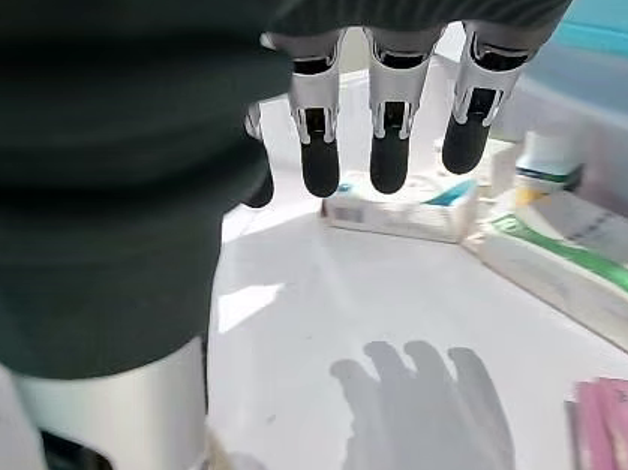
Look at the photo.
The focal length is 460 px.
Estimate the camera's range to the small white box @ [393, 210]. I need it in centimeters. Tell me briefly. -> Seen from the camera, the small white box @ [393, 210] lies at a depth of 38.4 cm.
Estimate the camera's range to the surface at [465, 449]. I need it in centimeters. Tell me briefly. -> Seen from the camera, the surface at [465, 449] lies at a depth of 21.0 cm.
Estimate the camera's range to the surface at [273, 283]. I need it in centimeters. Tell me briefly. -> Seen from the camera, the surface at [273, 283] lies at a depth of 36.4 cm.
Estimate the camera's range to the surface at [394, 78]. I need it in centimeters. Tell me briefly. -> Seen from the camera, the surface at [394, 78] lies at a depth of 13.0 cm.
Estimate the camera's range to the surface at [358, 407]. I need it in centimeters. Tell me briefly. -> Seen from the camera, the surface at [358, 407] lies at a depth of 24.5 cm.
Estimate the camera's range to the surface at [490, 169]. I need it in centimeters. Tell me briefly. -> Seen from the camera, the surface at [490, 169] lies at a depth of 39.0 cm.
